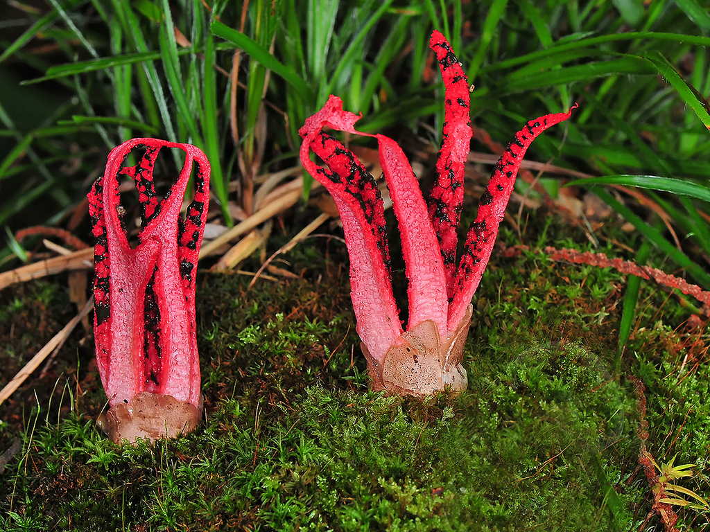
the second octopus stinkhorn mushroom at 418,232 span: 10.0 cm
